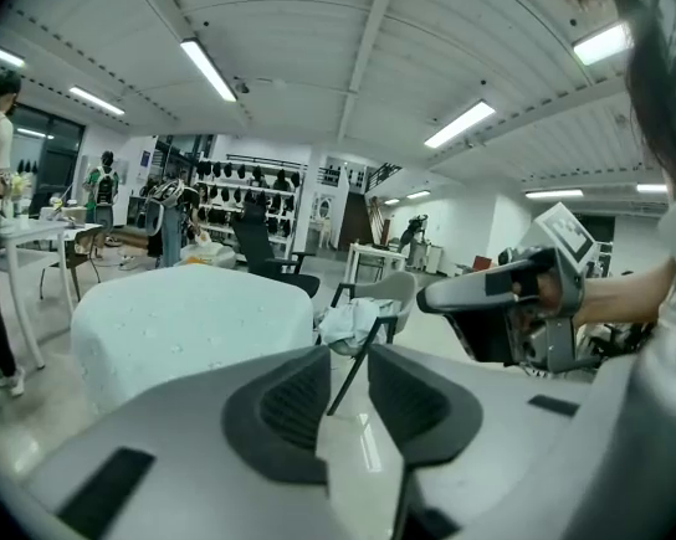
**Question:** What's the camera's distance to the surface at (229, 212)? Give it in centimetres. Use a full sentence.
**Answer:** The surface at (229, 212) is at a depth of 300.9cm.

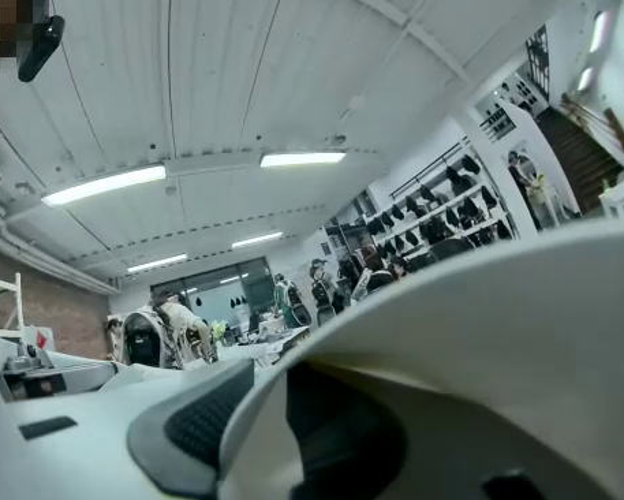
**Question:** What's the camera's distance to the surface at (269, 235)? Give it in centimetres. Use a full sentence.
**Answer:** The surface at (269, 235) is at a depth of 433.9cm.

